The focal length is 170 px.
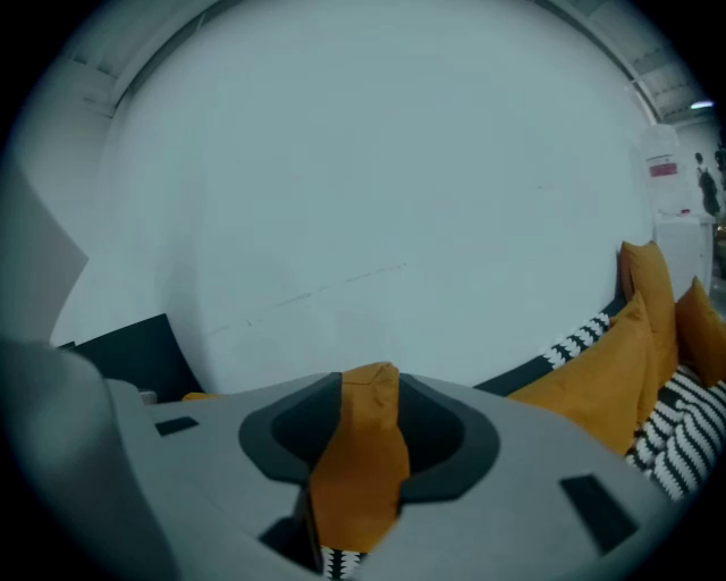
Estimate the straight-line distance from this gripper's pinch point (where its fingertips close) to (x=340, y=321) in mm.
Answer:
197

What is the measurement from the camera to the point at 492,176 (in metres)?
0.24

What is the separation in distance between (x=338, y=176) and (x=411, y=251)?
17.6 cm

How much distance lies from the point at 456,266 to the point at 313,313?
0.27 m

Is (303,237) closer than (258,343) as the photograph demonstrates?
Yes

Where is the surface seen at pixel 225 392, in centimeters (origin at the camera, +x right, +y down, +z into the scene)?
(-38.6, 28.0, 35.3)

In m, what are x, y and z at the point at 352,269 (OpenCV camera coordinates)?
(-0.022, -0.036, 0.283)

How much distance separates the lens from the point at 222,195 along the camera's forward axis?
0.27 m

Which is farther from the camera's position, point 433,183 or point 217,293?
point 217,293

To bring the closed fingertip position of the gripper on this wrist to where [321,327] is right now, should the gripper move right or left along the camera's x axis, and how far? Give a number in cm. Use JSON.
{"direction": "left", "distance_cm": 7.3}

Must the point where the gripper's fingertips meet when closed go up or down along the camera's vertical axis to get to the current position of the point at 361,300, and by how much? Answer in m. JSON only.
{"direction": "up", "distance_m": 0.037}

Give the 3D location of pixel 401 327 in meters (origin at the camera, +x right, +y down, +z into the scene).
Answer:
(0.063, 0.065, 0.297)

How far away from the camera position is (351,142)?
0.24m

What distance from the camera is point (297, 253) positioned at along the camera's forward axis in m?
0.28

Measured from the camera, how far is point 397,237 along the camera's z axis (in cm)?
27.1

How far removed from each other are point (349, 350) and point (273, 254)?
223 mm

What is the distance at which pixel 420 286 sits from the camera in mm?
283

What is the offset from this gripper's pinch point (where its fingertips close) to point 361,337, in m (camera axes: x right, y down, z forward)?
(0.000, 0.032, 0.197)

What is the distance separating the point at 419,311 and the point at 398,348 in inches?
3.11

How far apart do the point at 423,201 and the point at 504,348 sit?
33.7 centimetres

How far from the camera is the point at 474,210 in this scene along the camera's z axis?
0.835 ft

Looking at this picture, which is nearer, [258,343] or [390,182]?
[390,182]

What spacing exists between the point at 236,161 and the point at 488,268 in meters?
0.54

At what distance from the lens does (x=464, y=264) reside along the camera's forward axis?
0.27 m

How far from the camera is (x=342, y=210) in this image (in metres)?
0.27
